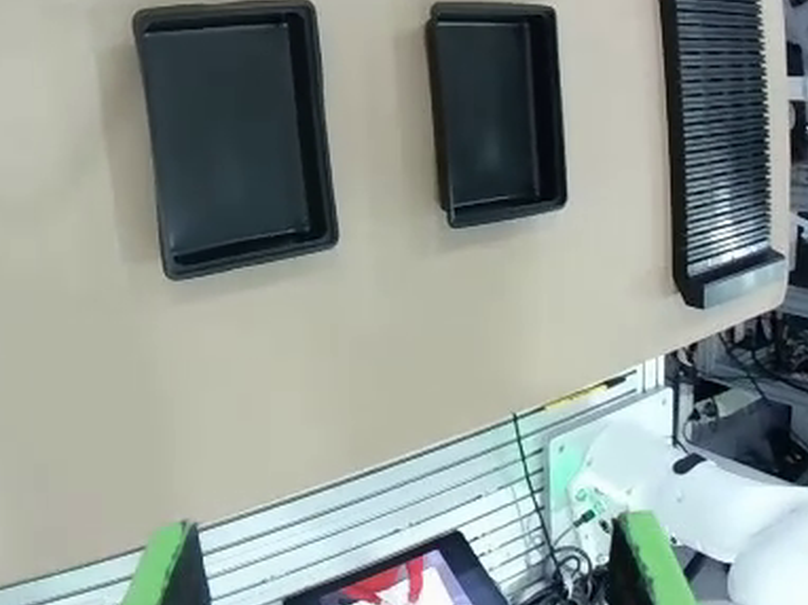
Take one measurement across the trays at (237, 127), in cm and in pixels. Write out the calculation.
True size ~ 19.1 cm
Edges: (223, 6), (253, 264)
Size in the image = sqrt((253 - 223)**2 + (264 - 6)**2) = 260 px
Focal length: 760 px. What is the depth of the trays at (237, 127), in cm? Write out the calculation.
Depth = focal length * true size / size in the image = 760 * 19.1 / 260 = 55.8 cm
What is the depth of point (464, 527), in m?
0.939
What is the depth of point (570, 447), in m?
0.995
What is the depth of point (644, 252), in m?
0.818
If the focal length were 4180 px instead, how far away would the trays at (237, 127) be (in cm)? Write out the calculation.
Depth = focal length * true size / size in the image = 4180 * 19.1 / 260 = 307.1 cm
